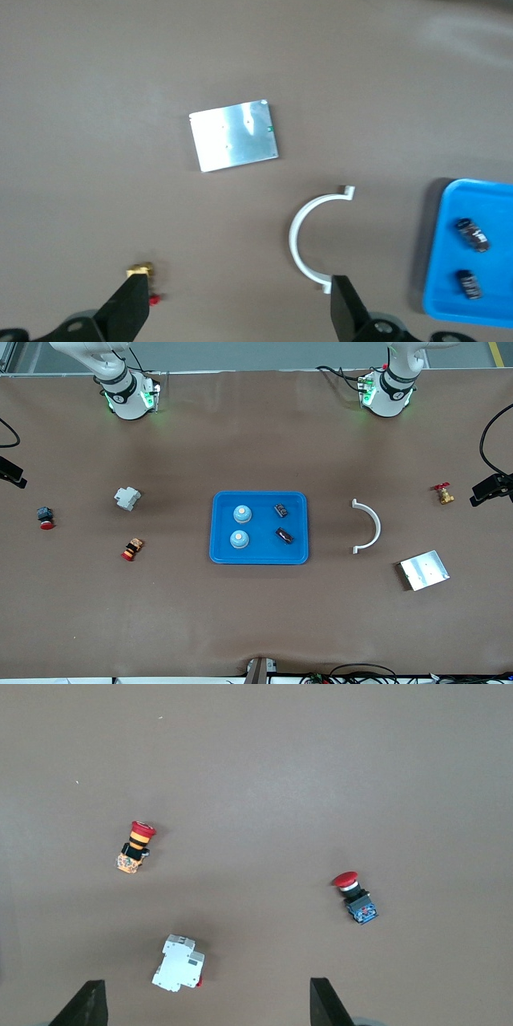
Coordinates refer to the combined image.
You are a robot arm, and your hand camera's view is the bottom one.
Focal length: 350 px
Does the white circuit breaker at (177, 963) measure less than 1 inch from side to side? no
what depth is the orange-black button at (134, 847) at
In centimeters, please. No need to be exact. approx. 53 centimeters
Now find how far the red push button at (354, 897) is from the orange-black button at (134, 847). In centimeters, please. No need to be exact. approx. 35 centimeters
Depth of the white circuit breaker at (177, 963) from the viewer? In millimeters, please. approx. 535 millimeters
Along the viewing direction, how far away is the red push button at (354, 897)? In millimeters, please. approx. 537 millimeters
